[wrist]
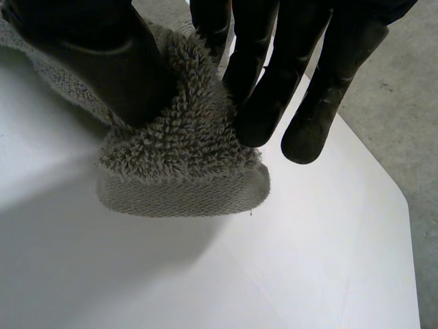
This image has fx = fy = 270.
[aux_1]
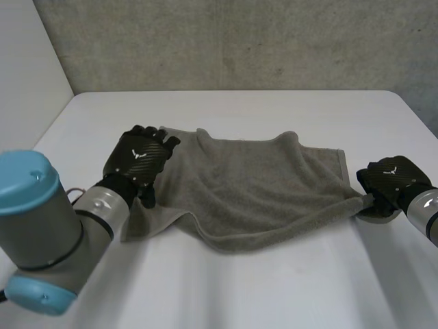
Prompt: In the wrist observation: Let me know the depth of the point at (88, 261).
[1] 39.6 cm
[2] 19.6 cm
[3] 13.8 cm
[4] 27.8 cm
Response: 3

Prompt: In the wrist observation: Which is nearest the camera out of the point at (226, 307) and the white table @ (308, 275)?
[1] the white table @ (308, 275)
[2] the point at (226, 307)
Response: 2

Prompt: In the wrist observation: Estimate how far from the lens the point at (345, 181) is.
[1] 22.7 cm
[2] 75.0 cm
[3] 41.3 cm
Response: 3

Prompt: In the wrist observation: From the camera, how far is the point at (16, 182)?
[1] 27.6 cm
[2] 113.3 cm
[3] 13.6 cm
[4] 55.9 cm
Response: 3

